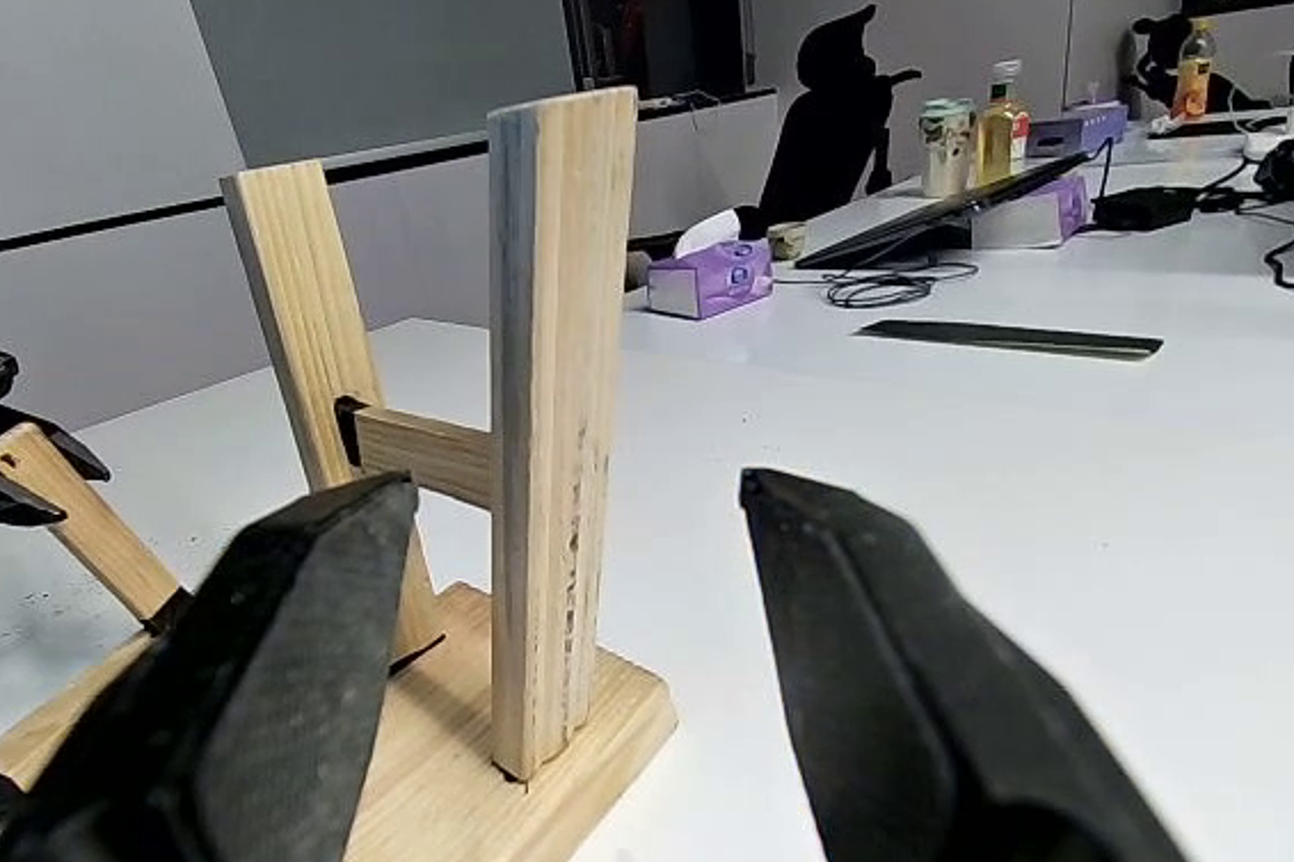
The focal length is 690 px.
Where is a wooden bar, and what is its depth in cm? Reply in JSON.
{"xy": [561, 156], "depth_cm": 15.4}
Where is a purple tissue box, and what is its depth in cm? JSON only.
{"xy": [698, 284], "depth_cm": 75.5}
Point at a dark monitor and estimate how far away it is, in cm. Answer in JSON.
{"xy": [892, 238], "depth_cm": 79.6}
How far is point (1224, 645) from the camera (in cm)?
26.4
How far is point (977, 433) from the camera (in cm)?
44.2
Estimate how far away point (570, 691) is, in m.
0.240
